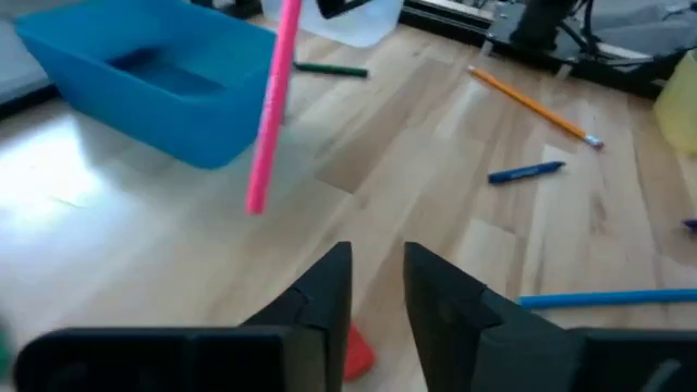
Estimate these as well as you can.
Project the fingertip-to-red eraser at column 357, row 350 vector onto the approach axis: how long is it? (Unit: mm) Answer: approximately 53 millimetres
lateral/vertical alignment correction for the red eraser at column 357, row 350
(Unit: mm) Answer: 7 millimetres to the left; 86 millimetres down
